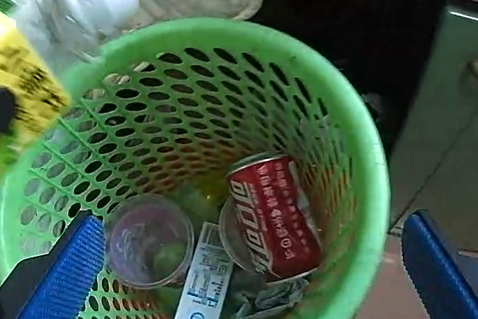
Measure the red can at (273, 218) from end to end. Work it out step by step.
True size ≈ 10.7 cm
Edge pixels: (254, 156), (292, 277)
Size in pixels = √((292 - 254)² + (277 - 156)²) = 127 px
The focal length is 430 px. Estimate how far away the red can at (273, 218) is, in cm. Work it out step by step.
Distance = focal length × true size / size in pixels = 430 × 10.7 / 127 = 36.2 cm
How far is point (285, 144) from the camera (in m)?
0.393
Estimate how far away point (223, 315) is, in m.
0.391
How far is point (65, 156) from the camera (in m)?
0.333
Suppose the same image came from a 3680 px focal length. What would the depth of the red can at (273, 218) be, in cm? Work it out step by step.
Distance = focal length × true size / size in pixels = 3680 × 10.7 / 127 = 310.0 cm
